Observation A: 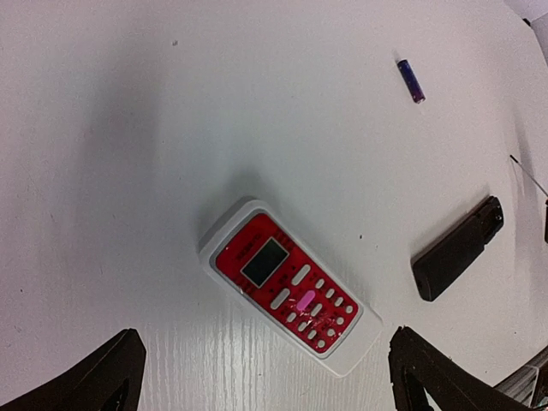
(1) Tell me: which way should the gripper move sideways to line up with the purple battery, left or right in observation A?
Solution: Right
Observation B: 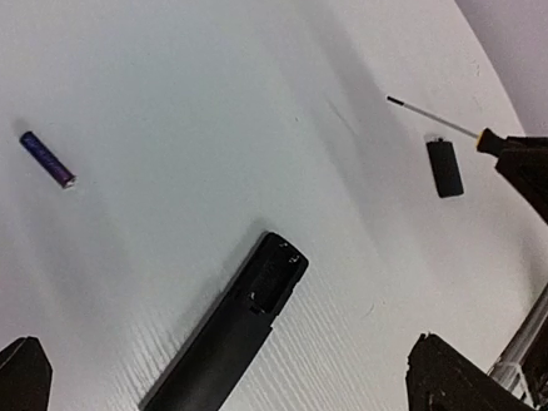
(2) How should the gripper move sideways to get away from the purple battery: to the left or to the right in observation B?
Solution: Right
